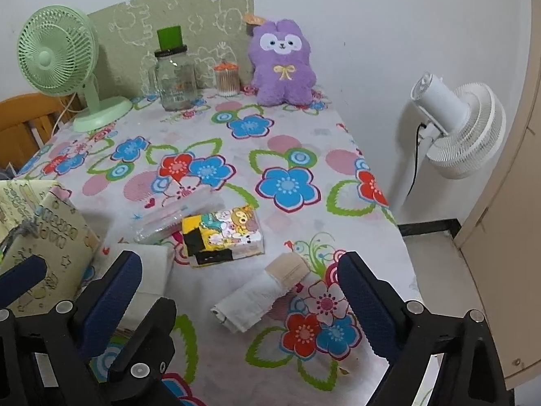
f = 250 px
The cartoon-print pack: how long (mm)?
72
